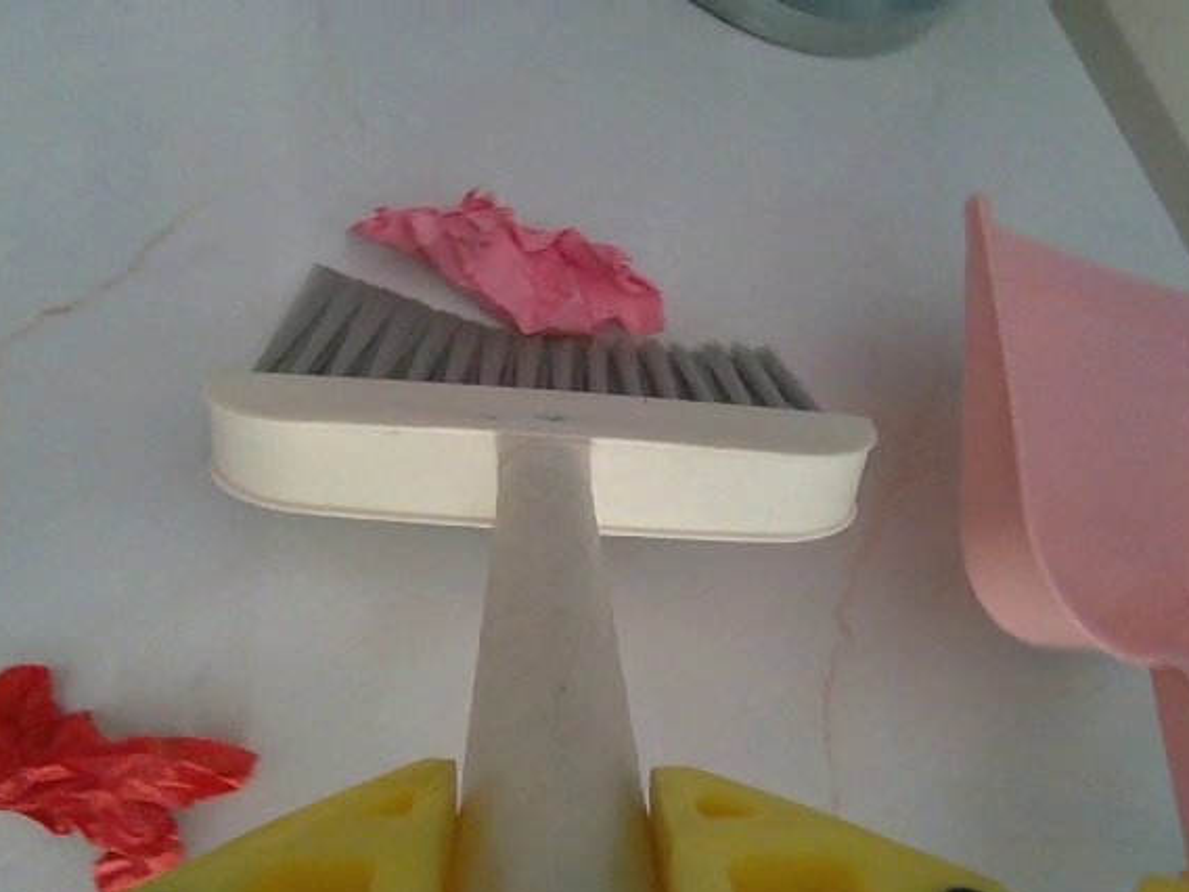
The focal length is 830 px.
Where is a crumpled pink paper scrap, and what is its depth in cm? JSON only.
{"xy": [516, 266], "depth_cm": 25.0}
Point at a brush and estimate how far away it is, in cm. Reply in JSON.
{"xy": [536, 451], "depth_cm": 16.7}
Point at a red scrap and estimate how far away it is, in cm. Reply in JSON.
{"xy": [70, 771], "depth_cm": 18.1}
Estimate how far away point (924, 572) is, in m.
0.295
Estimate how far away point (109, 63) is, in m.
0.237
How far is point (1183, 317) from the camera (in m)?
0.249
